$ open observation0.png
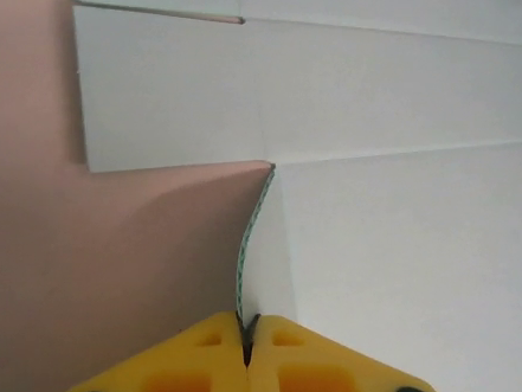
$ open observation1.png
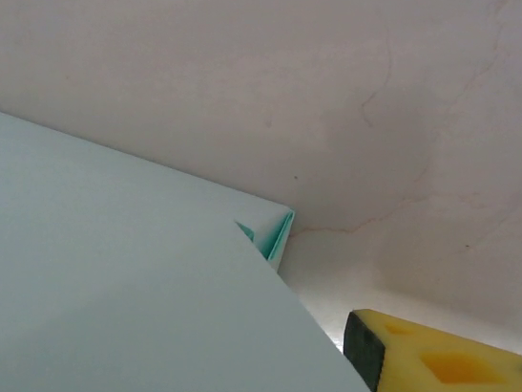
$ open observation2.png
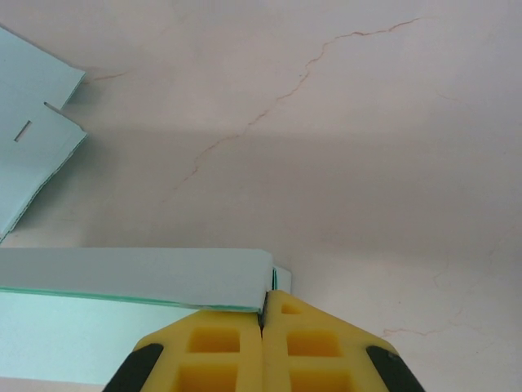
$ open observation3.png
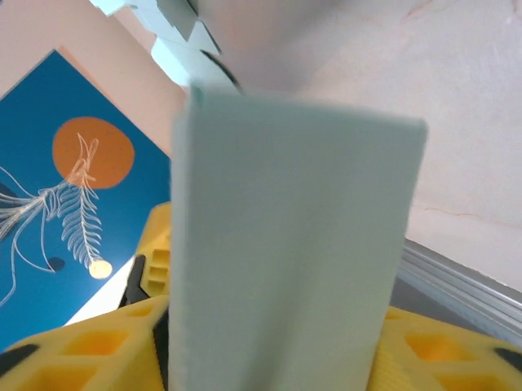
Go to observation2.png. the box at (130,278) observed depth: 101 mm
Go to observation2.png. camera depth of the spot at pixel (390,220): 206 mm
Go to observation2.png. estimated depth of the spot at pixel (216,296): 84 mm
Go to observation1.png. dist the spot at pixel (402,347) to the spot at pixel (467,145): 53 mm
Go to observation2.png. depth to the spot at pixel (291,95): 236 mm
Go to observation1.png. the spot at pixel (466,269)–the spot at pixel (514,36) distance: 57 mm
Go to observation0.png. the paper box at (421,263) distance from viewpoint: 151 mm
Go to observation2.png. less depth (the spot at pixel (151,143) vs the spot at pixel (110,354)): The spot at pixel (110,354)
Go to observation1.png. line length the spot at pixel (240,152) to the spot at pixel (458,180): 59 mm
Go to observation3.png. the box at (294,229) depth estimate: 54 mm
